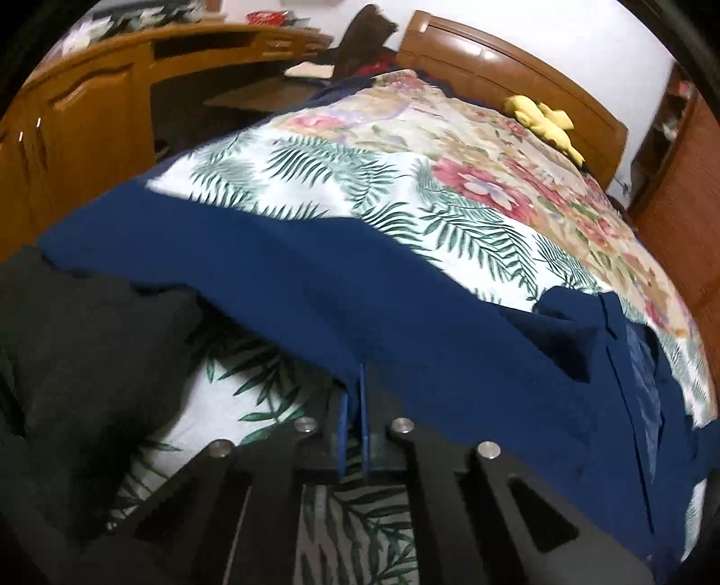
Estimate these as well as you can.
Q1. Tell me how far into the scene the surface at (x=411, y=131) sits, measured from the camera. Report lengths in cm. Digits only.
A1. 49.2

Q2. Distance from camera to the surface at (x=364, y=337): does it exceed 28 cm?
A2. no

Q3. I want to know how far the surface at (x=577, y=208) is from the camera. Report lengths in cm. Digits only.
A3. 57.9

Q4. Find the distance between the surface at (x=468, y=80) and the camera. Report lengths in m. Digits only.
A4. 1.011

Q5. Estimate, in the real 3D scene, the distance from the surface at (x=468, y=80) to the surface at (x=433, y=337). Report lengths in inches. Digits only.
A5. 60.7

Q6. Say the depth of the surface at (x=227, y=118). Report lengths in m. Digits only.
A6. 0.709

